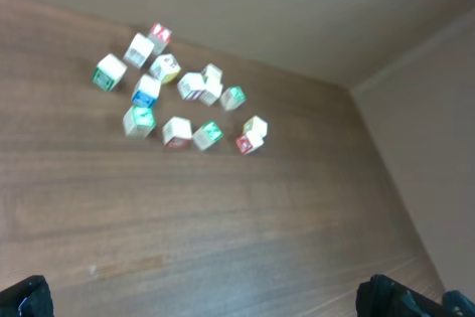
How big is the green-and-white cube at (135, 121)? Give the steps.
Real size ≈ 4.4 cm
Endpoints: (123, 121), (155, 121)
Size in pixels = 155 − 123 = 32 px
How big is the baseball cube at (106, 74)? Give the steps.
Real size ≈ 4.4 cm
Endpoints: (98, 84), (119, 60)
Size in pixels = √((119 − 98)² + (84 − 60)²) = 32 px
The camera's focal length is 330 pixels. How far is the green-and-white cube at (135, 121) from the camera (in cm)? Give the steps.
Depth = focal length × real size ÷ size in pixels = 330 × 4.4 ÷ 32 = 45.4 cm
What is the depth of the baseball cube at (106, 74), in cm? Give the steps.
Depth = focal length × real size ÷ size in pixels = 330 × 4.4 ÷ 32 = 45.4 cm
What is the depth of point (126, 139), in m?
0.439
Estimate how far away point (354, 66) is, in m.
0.875
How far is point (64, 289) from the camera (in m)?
0.324
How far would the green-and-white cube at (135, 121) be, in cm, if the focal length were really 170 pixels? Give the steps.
Depth = focal length × real size ÷ size in pixels = 170 × 4.4 ÷ 32 = 23.4 cm
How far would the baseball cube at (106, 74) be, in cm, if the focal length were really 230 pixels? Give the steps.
Depth = focal length × real size ÷ size in pixels = 230 × 4.4 ÷ 32 = 31.6 cm
